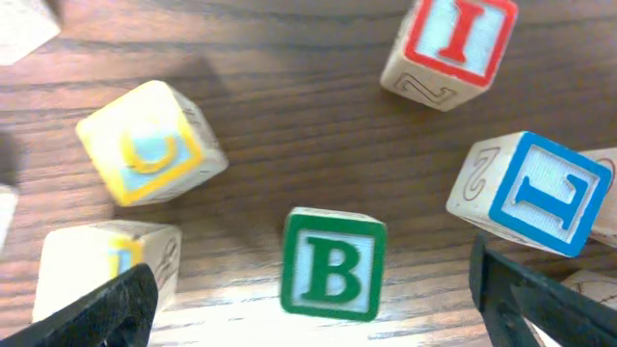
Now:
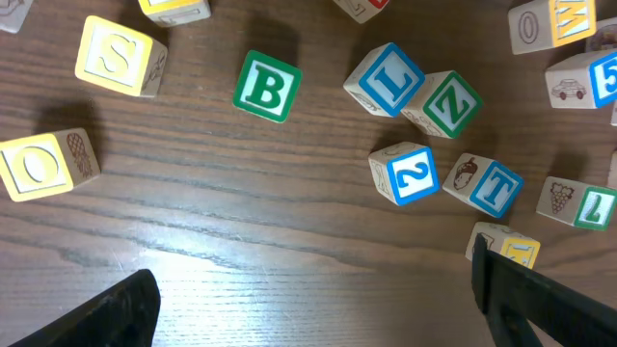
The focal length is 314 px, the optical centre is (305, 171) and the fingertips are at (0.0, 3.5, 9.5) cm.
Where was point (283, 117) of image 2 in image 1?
[373, 312]
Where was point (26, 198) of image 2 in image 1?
out of view
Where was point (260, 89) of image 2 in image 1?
[321, 276]
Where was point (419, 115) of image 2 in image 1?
[614, 233]
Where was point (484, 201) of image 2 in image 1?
out of view
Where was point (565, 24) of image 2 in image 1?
out of view
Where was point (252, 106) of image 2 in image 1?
[315, 308]
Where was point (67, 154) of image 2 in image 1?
out of view
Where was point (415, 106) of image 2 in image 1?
[609, 221]
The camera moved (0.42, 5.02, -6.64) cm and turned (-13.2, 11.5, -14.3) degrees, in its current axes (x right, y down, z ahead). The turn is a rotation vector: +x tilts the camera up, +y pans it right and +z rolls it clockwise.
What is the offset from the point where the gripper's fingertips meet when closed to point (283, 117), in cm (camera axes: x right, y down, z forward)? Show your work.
In image 1: (373, 312)
Lens distortion: small
Without the rotation = (373, 312) rotated by (13.2, -11.5, 14.3) degrees = (282, 235)
Shift in y = 235 - 117 = 118 px
Pixels from centre = 235 - 171 = 64 px
Depth = (focal length * move down - pixels from centre * move ahead) / shift = (314 * 5.02 - 64 * (-6.64)) / 118 = (1576.28 - (-424.96)) / 118 = 2001.24 / 118 = 17.0 cm
Right of the camera = (x - centre x) * depth / focal length = (283 - 305) * 17.0 / 314 = -1.2 cm
Down from the camera = (y - centre y) * depth / focal length = (117 - 171) * 17.0 / 314 = -2.9 cm
Offset = (right, down, depth) - fingertips = (-1.2, -2.9, 17.0) - (0.0, 3.5, 9.5) = (-1.2, -6.4, 7.5) cm
Between the fingers? no
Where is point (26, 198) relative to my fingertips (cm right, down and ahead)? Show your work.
In image 1: out of view, so can't triangulate
Depth by eye ~ 15.5 cm
Right of the camera = (x - centre x) * depth / focal length = (26 - 305) * 15.5 / 314 = -13.8 cm
Down from the camera = (y - centre y) * depth / focal length = (198 - 171) * 15.5 / 314 = 1.3 cm
Offset = (right, down, depth) - fingertips = (-13.8, 1.3, 15.5) - (0.0, 3.5, 9.5) = (-13.8, -2.2, 6.0) cm
Between the fingers? no
